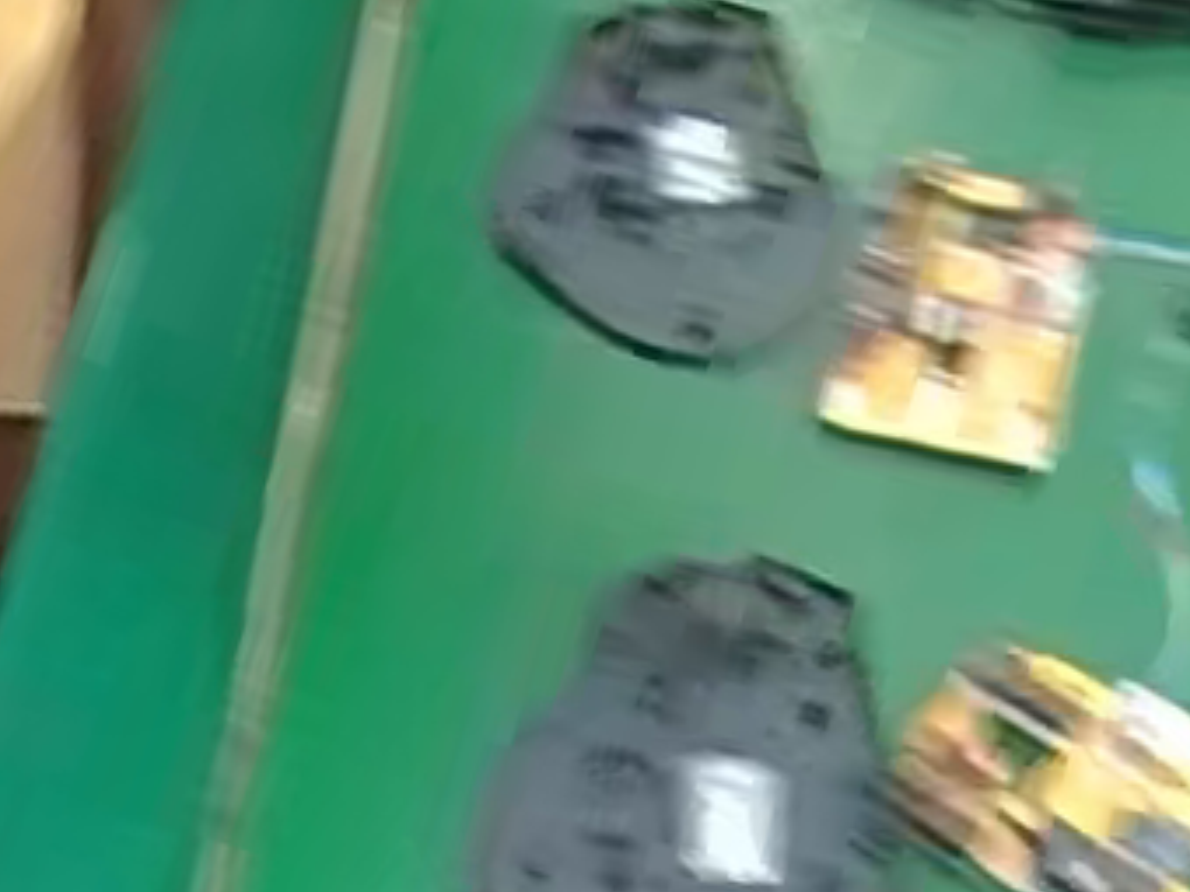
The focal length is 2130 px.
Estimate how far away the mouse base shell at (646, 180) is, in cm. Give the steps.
Edge pixels: (672, 0), (672, 364)
True span ≈ 8.3 cm
Span in pixels = 364 - 0 = 364 px
Depth = focal length × true span / span in pixels = 2130 × 8.3 / 364 = 48.6 cm
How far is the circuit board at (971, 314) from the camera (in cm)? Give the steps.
Edge pixels: (993, 171), (932, 454)
True span ≈ 6.2 cm
Span in pixels = √((993 - 932)² + (454 - 171)²) = 289 px
Depth = focal length × true span / span in pixels = 2130 × 6.2 / 289 = 45.7 cm
